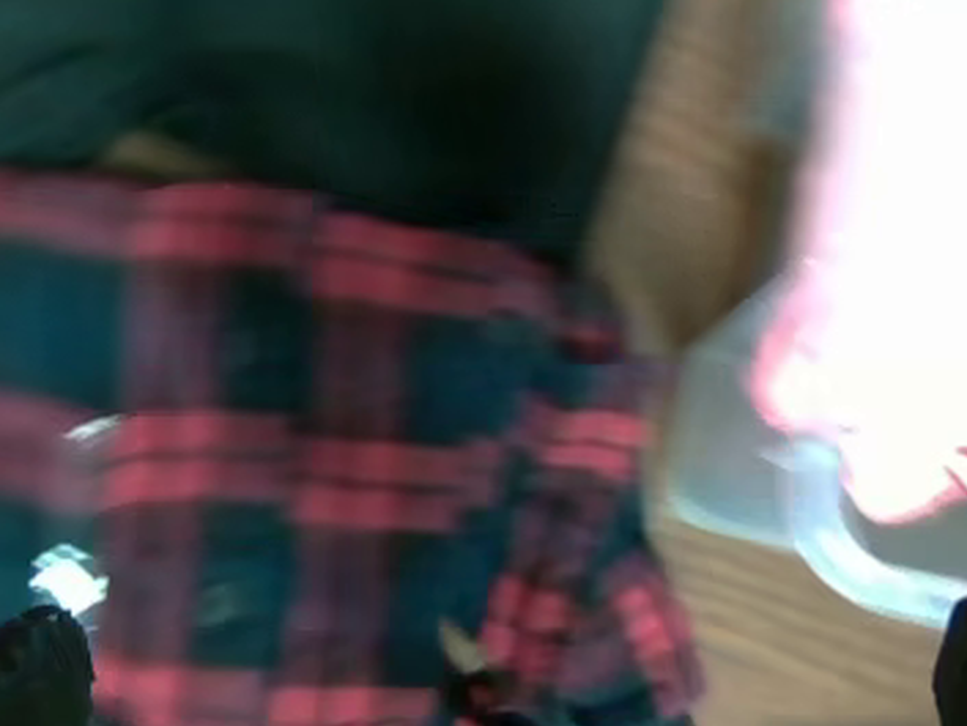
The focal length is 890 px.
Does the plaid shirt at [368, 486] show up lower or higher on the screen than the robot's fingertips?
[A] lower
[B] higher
B
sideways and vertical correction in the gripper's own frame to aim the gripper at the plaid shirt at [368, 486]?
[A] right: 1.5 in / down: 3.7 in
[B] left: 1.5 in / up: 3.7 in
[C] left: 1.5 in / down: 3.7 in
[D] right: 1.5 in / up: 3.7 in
C
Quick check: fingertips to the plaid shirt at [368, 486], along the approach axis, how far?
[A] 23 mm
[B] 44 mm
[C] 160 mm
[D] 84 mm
C
